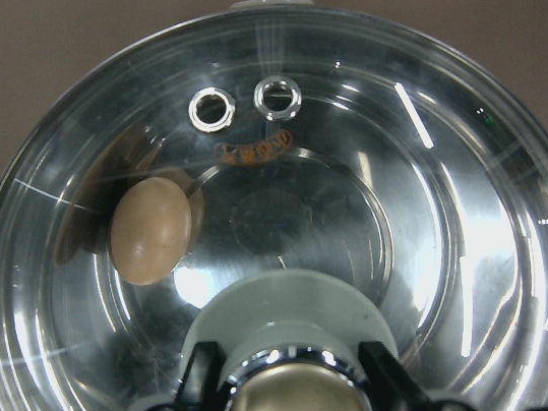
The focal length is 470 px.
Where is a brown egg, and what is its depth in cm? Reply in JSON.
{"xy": [150, 230], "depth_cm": 23.9}
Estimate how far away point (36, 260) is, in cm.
19.1
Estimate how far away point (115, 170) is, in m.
0.215
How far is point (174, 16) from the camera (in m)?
0.291
